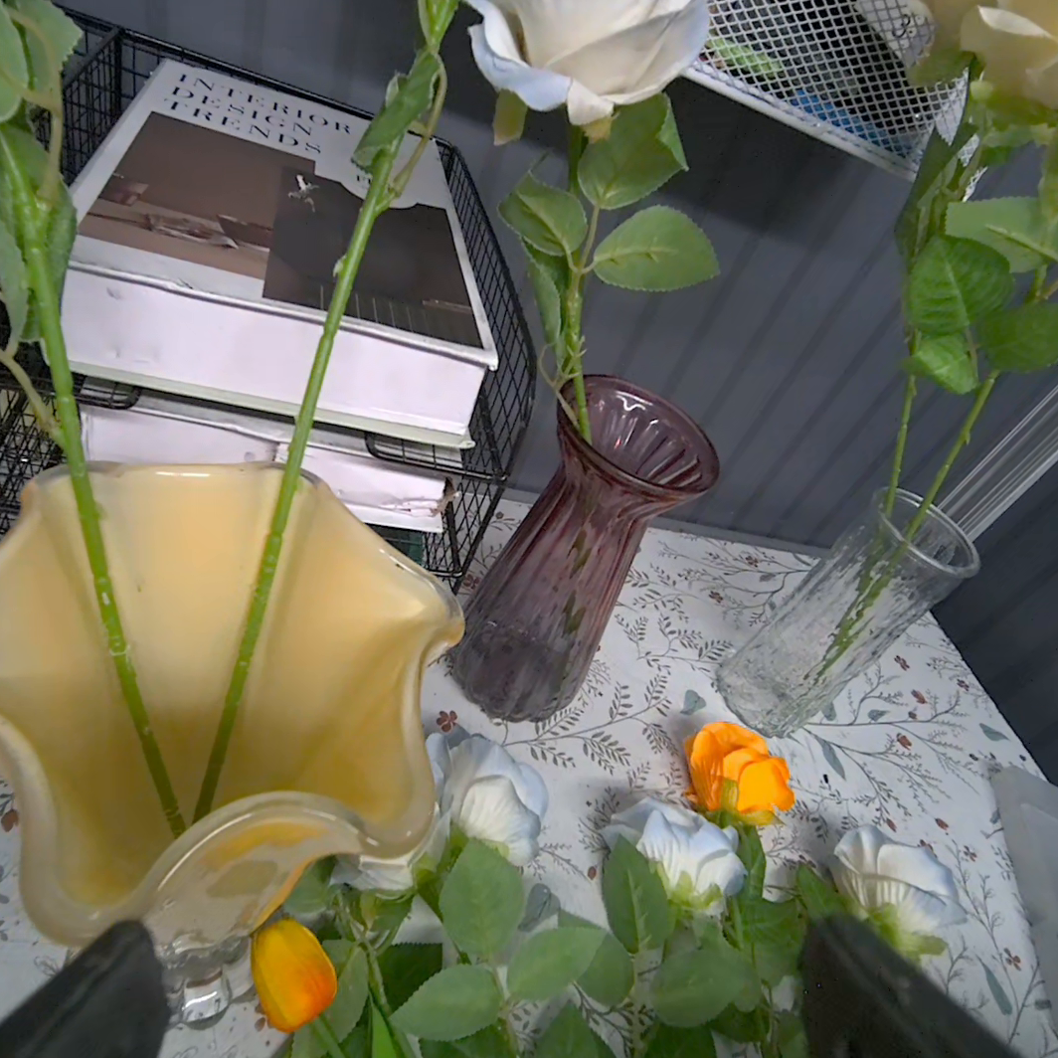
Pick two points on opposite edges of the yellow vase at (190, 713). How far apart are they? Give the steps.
True size: about 13.2 cm
Opposite edges: (26, 909), (355, 518)
Size in pixels = sqrt((355 - 26)^2 + (909 - 518)^2) = 511 px
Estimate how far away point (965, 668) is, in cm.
72.3
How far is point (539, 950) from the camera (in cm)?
33.0
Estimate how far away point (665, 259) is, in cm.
28.3
